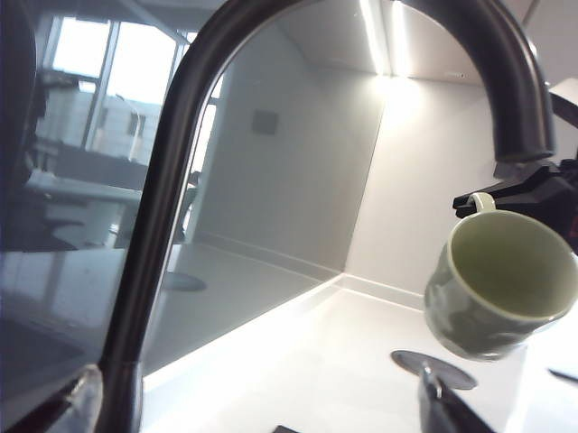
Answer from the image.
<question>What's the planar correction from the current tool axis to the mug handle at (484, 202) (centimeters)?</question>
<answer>16.7 right / 8.0 down</answer>
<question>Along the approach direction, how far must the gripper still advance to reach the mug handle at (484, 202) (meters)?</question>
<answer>0.251</answer>
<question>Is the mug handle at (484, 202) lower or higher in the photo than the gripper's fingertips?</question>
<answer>higher</answer>
